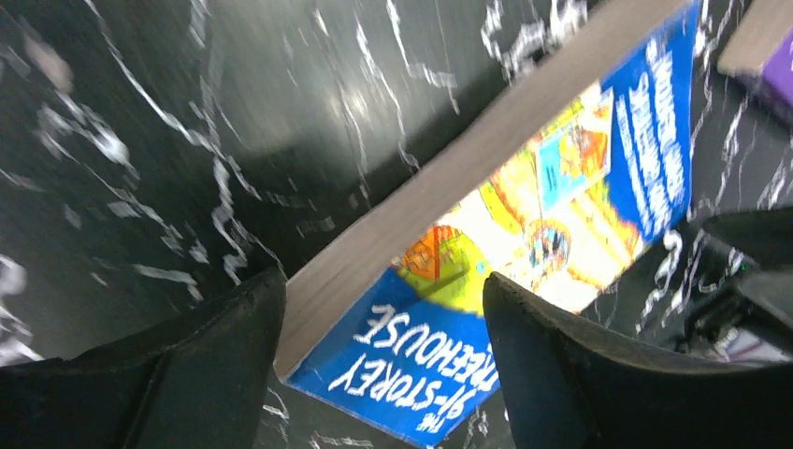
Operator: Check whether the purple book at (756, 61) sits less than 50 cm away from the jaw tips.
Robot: Yes
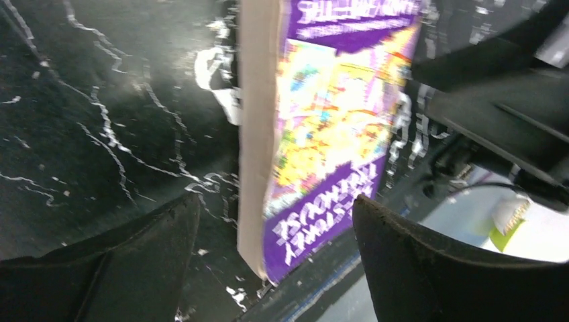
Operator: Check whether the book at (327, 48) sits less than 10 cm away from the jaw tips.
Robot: Yes
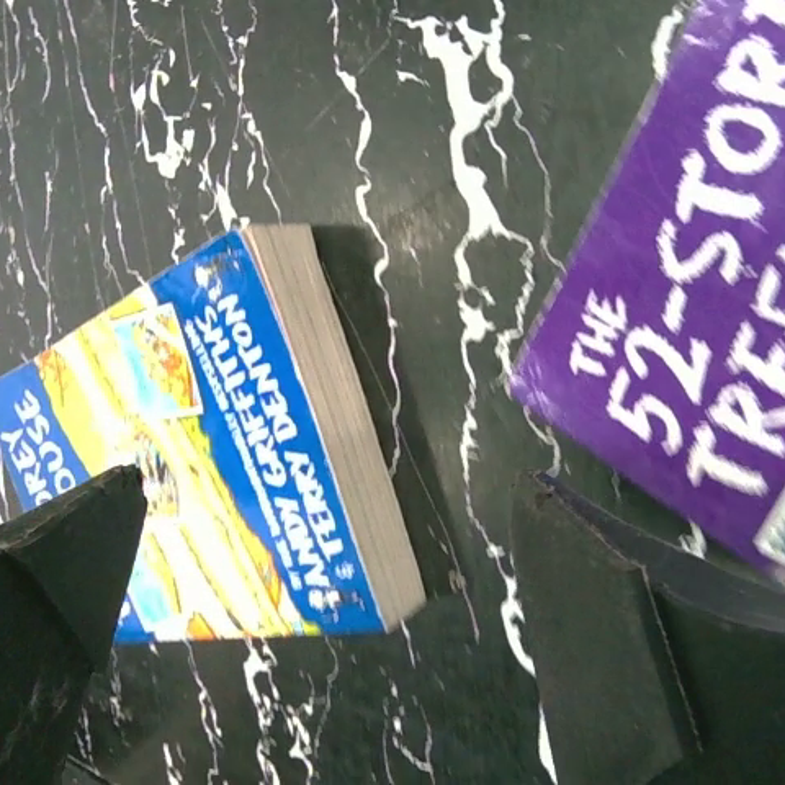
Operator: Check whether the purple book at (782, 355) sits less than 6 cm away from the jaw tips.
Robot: No
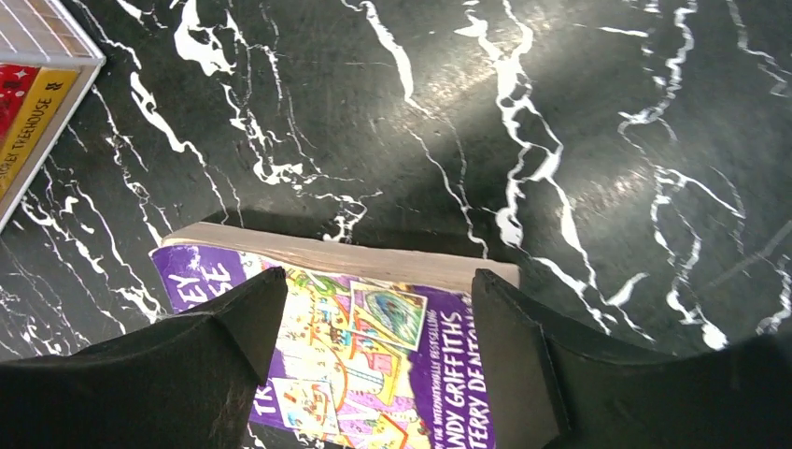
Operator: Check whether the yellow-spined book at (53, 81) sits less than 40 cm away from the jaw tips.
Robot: Yes
